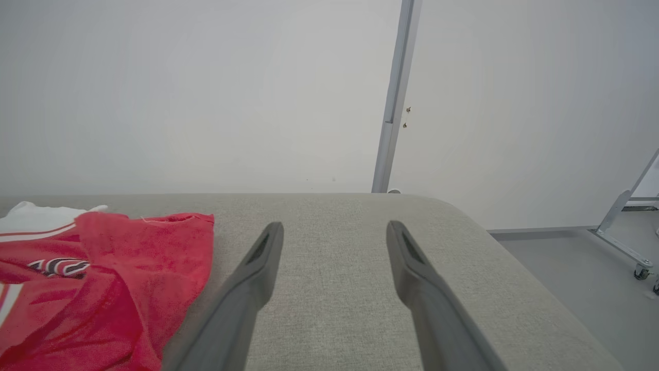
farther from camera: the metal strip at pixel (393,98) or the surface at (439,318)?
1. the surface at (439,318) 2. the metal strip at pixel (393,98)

2

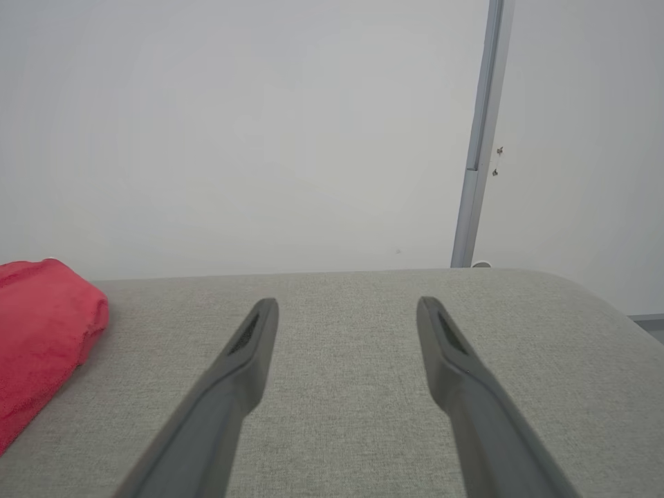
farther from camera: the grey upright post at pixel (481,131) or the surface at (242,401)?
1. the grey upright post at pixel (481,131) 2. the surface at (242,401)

1

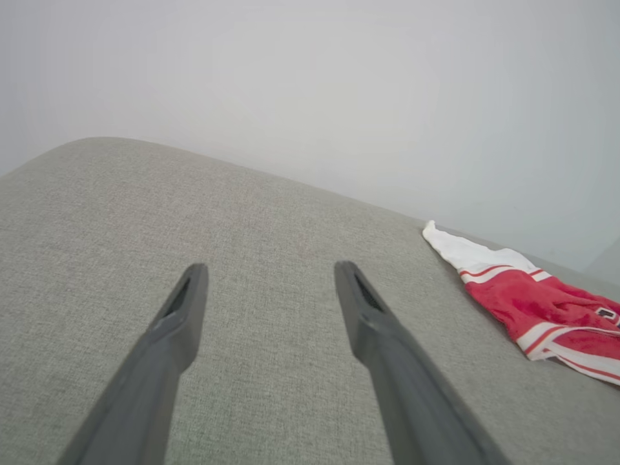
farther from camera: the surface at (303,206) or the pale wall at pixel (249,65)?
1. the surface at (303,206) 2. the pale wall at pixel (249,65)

2

